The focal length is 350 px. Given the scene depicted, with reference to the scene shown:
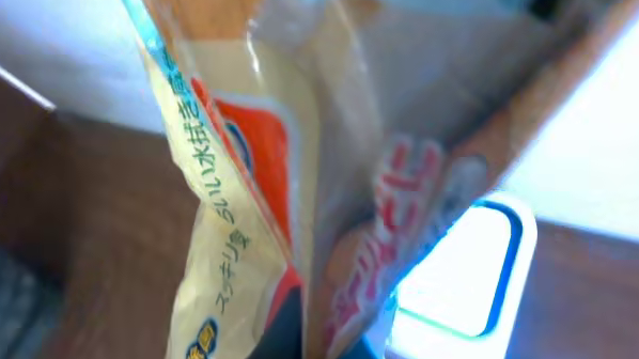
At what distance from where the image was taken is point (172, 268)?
39.2cm

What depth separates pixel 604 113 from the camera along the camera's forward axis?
0.649 ft

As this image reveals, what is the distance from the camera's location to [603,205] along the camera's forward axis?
261mm

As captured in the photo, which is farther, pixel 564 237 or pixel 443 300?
pixel 564 237

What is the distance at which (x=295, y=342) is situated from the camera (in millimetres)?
64

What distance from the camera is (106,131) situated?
0.597 m

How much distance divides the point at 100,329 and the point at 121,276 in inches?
2.38

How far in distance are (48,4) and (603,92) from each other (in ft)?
1.600

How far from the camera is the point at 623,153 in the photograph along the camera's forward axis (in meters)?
0.215

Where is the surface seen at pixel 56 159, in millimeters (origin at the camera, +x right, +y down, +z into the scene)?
(-473, -36, 607)

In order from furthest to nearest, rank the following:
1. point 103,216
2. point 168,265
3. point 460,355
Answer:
1. point 103,216
2. point 168,265
3. point 460,355

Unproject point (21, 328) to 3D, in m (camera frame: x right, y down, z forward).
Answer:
(-0.344, 0.172, 0.391)

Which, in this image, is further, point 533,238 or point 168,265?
point 168,265

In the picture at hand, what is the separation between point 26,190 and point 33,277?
238 millimetres

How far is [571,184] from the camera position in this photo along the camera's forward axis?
0.256 metres

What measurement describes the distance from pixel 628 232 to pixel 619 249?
1.6 centimetres

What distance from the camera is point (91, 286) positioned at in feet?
1.377
